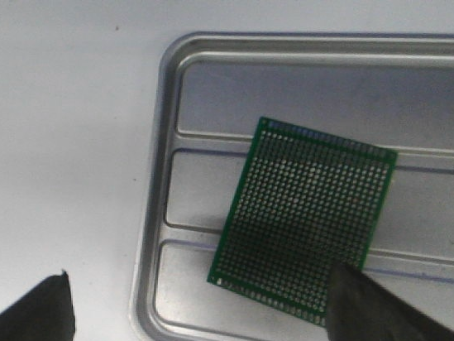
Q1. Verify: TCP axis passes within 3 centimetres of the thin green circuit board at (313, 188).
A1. no

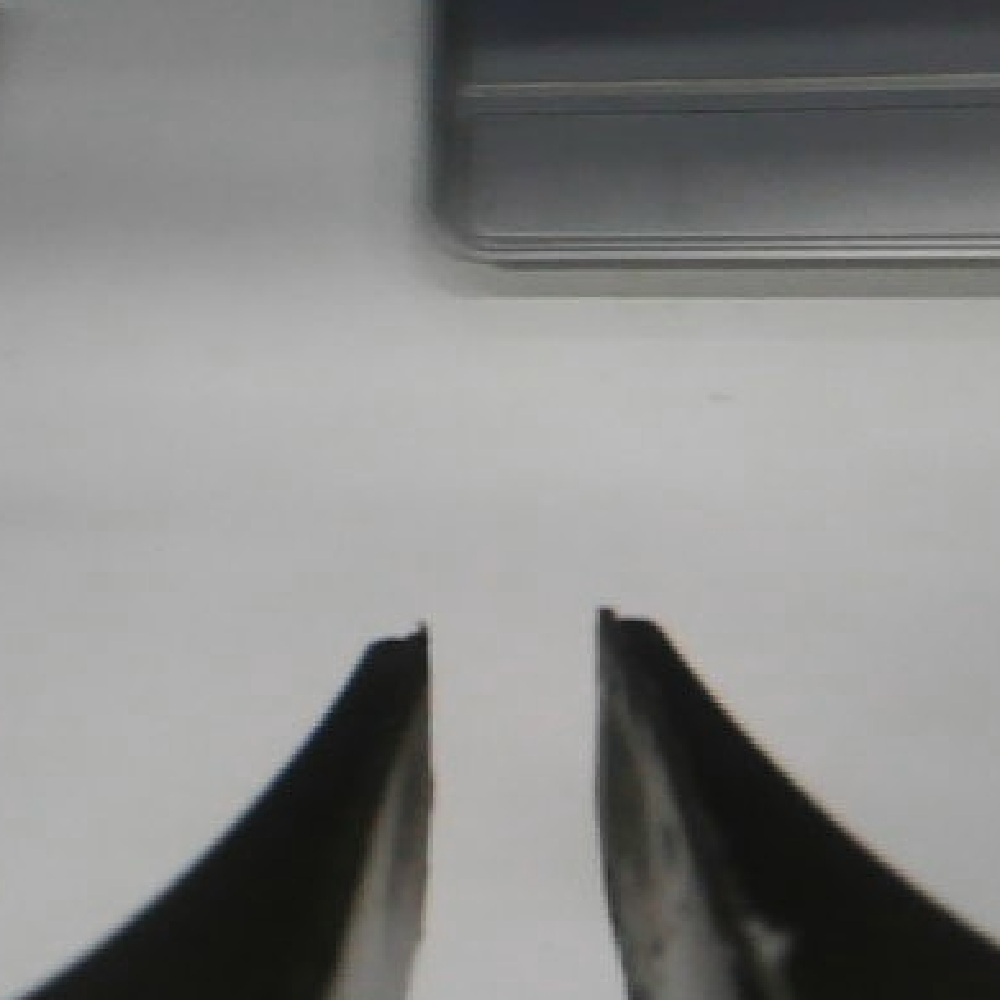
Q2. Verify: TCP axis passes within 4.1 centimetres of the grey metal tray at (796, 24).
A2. no

